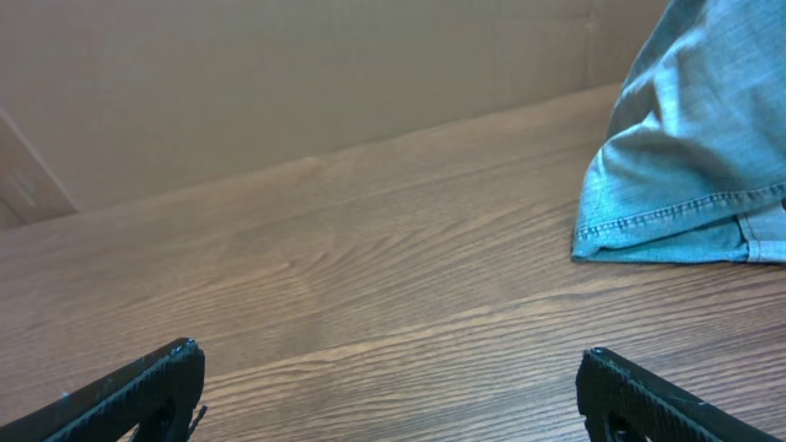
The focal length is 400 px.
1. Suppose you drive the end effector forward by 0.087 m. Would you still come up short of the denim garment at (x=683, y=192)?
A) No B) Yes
B)
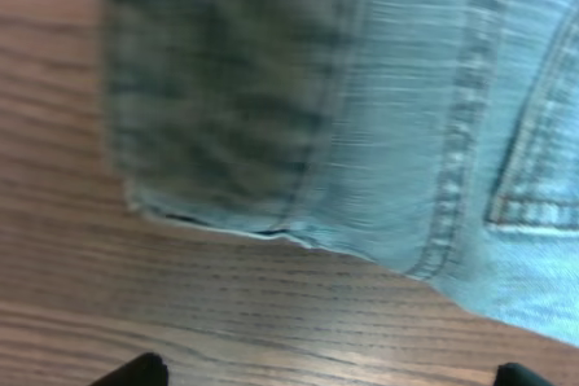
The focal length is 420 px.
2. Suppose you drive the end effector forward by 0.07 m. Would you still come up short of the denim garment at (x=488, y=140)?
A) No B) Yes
B)
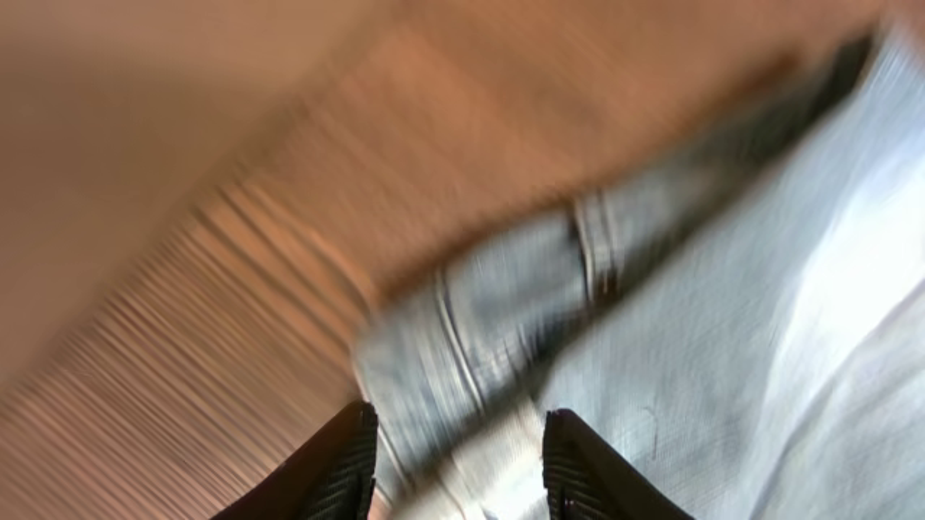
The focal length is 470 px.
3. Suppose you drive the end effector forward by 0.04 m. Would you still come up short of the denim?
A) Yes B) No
A)
